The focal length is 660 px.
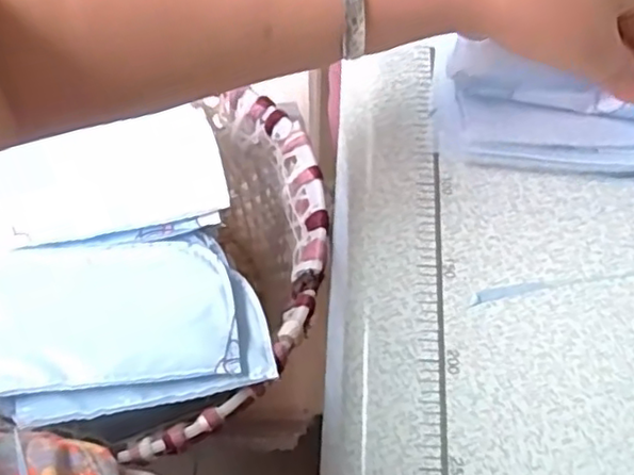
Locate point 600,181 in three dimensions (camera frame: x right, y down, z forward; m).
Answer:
(0.152, -0.029, 0.359)

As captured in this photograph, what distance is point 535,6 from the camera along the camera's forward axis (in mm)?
286

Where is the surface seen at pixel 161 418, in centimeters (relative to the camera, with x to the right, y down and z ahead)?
(-13.1, 15.3, 54.7)

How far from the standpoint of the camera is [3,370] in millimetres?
508

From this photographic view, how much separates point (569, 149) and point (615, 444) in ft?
0.50

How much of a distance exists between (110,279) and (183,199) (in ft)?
0.32

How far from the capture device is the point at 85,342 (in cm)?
52.7

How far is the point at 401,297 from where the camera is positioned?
322mm

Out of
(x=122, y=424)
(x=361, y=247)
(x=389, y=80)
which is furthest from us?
(x=122, y=424)

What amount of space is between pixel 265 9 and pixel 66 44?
79mm

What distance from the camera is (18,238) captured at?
568mm

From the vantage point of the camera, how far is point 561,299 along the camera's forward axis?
323 mm

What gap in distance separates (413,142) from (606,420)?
0.17 meters

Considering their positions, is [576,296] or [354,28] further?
[576,296]

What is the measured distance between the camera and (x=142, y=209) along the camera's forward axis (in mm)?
591

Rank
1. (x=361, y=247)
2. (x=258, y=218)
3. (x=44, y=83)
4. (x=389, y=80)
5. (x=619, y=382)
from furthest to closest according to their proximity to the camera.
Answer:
(x=258, y=218) → (x=389, y=80) → (x=361, y=247) → (x=619, y=382) → (x=44, y=83)

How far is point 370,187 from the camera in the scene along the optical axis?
356 mm

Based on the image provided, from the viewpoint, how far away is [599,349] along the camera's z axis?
31.0 cm

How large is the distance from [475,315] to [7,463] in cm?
30.8

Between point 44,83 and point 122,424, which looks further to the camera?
point 122,424

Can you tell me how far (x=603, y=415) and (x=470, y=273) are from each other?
9.0 cm

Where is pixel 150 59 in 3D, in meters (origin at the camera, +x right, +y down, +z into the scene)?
(-0.067, -0.071, 0.274)
